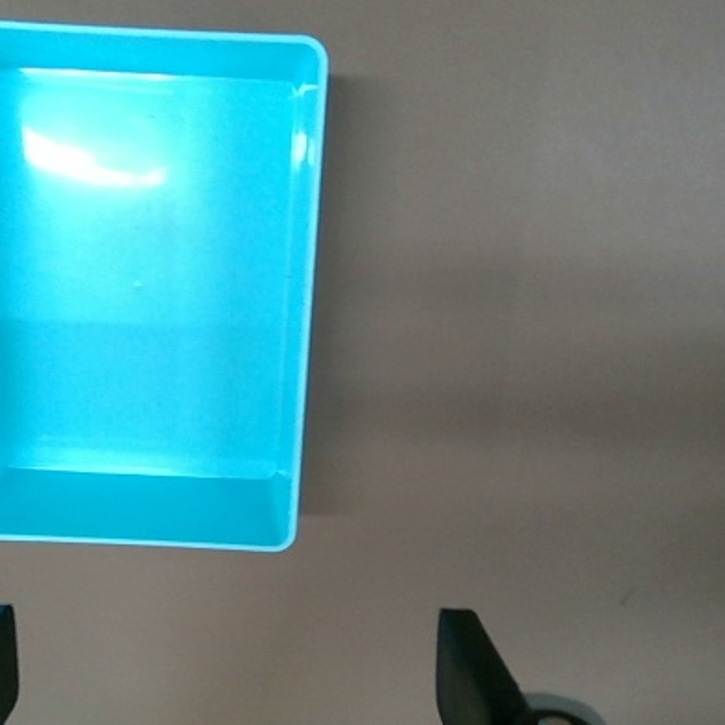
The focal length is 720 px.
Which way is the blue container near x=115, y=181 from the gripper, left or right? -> left
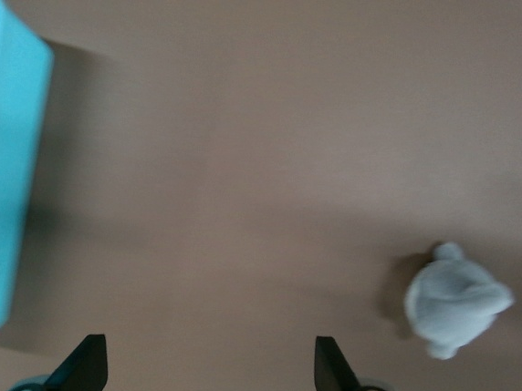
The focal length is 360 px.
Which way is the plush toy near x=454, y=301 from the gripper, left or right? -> right
